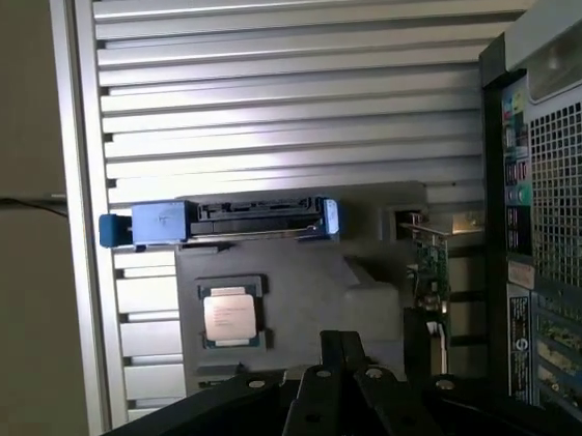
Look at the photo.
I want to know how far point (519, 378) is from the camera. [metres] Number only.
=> 0.323
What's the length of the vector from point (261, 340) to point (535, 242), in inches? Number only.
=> 8.6
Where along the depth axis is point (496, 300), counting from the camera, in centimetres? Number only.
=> 32.5
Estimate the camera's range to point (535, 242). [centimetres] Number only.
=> 27.9
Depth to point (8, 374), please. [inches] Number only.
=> 48.0
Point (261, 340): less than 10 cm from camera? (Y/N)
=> N
